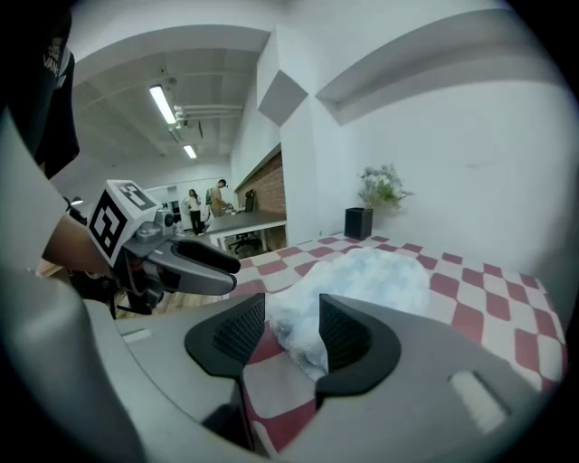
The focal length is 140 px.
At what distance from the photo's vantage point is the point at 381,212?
55.5cm

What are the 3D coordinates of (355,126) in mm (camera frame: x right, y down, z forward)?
(331, -520, 562)

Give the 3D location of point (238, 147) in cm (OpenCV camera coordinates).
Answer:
(-127.7, -196.8, 295.1)

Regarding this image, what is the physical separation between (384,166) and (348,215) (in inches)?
10.67

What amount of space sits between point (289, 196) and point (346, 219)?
0.495 m

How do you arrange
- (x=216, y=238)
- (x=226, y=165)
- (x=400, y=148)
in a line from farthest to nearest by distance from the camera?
(x=226, y=165), (x=216, y=238), (x=400, y=148)

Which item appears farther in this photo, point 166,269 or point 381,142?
point 381,142

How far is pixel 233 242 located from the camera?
292.7cm

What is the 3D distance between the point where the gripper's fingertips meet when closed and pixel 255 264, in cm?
32.5

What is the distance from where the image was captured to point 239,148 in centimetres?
286.3

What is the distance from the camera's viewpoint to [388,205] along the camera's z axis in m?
0.512

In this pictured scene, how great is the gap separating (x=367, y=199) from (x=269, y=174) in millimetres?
1569

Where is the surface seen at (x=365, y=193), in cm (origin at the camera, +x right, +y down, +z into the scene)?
(31.2, -14.5, 51.9)

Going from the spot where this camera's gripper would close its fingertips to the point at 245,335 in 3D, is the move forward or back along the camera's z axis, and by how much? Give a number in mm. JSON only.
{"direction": "back", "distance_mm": 33}

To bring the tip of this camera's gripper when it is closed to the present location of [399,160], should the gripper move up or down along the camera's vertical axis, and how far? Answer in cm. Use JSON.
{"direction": "up", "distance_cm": 32.6}

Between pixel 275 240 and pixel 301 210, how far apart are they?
128.5 cm

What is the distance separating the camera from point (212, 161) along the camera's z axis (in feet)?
15.014

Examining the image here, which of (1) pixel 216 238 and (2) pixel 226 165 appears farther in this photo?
(2) pixel 226 165

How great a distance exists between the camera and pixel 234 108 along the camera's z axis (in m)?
2.049

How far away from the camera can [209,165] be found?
180.15 inches

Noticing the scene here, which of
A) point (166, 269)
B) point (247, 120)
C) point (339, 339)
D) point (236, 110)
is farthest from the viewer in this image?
point (236, 110)

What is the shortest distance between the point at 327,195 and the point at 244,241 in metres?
2.563

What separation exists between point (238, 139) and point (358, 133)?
127.35 inches

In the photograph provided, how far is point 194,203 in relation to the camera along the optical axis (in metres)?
3.738

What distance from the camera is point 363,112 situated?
0.497 metres

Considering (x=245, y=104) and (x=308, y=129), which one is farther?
(x=245, y=104)

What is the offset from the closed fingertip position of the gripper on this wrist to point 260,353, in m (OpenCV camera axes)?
(-0.034, 0.119, 0.039)
